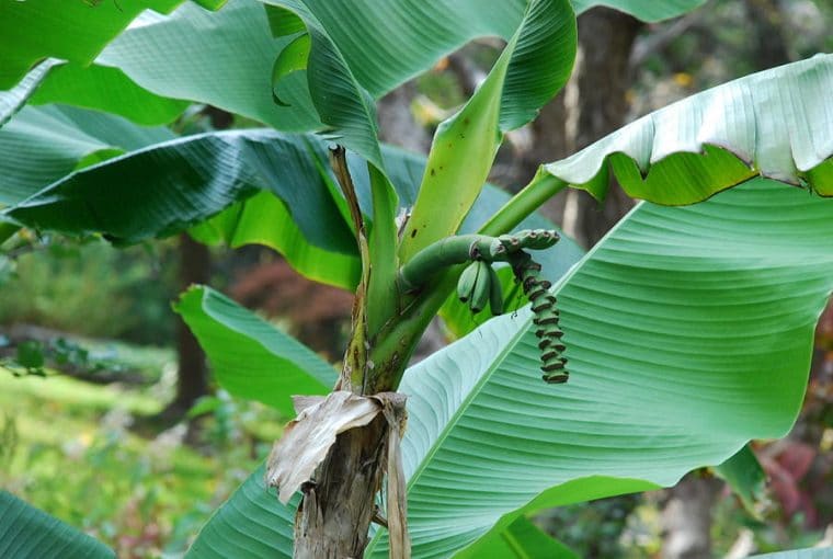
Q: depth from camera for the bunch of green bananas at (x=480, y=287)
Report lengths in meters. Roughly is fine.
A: 2.1 metres
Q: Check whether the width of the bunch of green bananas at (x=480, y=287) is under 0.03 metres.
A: No
